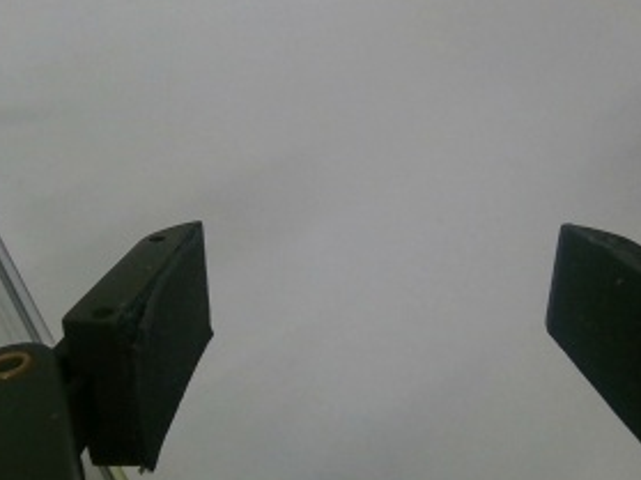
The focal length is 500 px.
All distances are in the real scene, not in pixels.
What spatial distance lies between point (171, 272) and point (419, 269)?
6.54 inches

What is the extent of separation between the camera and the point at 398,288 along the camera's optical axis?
0.23 m

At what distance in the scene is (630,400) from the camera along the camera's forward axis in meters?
0.08

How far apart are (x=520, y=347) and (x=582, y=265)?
6.09 inches

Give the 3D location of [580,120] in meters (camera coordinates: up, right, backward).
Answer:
(0.077, 0.168, -0.320)

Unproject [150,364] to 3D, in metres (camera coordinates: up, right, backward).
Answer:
(-0.018, -0.025, -0.074)

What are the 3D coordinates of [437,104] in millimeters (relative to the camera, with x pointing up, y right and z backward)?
(77, 66, -282)

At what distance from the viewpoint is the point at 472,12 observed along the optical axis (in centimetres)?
32.7

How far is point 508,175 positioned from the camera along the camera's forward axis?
278 mm

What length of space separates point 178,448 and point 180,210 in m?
0.09

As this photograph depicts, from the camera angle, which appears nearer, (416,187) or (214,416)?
(214,416)

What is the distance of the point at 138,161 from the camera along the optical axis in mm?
210

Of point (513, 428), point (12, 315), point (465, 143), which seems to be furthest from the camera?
point (465, 143)

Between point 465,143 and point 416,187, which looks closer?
point 416,187

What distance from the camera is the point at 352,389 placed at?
19.9 cm

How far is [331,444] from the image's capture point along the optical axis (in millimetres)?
188

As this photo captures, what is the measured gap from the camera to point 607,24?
377 mm

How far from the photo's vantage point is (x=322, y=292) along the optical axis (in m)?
0.21

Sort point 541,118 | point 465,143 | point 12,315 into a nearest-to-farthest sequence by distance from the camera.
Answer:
1. point 12,315
2. point 465,143
3. point 541,118

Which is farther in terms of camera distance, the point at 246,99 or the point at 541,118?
the point at 541,118

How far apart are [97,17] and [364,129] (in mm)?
136

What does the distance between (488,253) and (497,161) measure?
0.06m

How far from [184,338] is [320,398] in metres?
0.12
